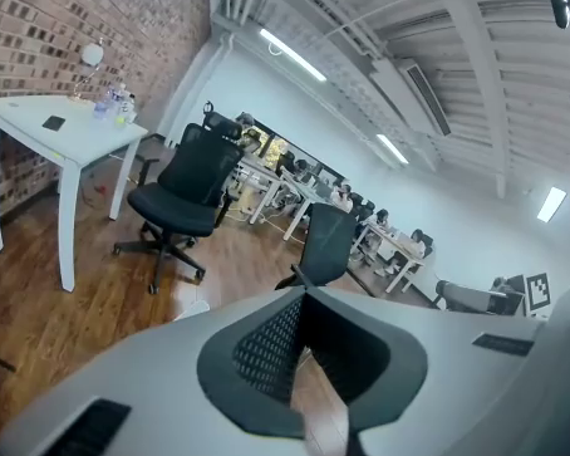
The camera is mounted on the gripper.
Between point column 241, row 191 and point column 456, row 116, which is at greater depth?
point column 241, row 191
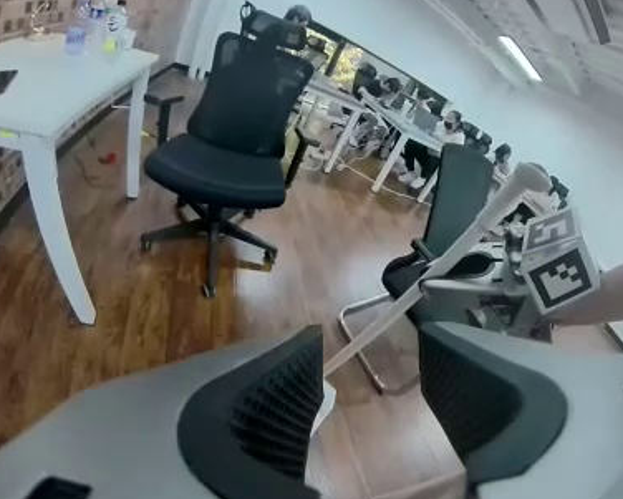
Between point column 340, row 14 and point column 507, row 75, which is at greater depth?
point column 507, row 75
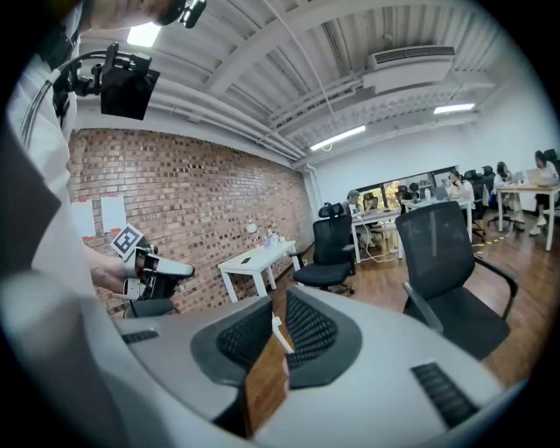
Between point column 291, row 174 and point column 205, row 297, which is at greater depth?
point column 291, row 174
